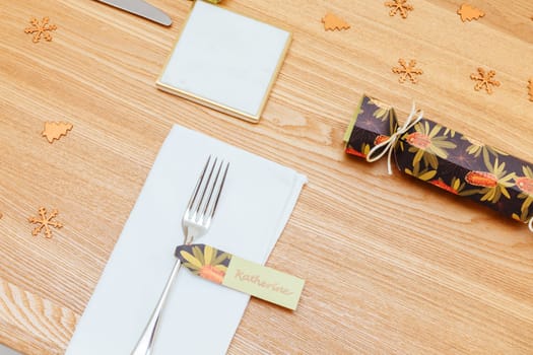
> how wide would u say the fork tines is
2.2 centimeters
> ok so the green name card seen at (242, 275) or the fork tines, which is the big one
The green name card
